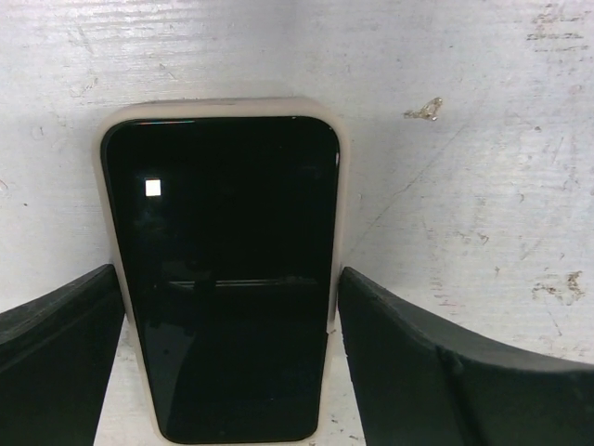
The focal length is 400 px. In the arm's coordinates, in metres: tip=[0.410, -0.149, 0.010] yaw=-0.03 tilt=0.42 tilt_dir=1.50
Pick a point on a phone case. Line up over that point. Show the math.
Phone case: pixel (225, 107)
Going straight down, the gripper lands at: (228, 273)
Gap right in the image ≈ 0.000 m
Gap up in the image ≈ 0.062 m
Image right, in the arm's axes = (cos(yaw), sin(yaw)) = (cos(-0.03), sin(-0.03)) = (1.000, -0.030)
Image up, in the arm's axes = (-sin(yaw), cos(yaw)) = (0.030, 1.000)
Move = gap right × image right + gap up × image up = 0.000 × (1.000, -0.030) + 0.062 × (0.030, 1.000) = (0.002, 0.062) m
Target = tip + move = (0.410, -0.149) + (0.002, 0.062) = (0.412, -0.087) m
Distance to move = √(0.002² + 0.062²) = 0.062 m
Lined up to begin with (within 0.02 m)? 0.062 ≥ 0.02, so no
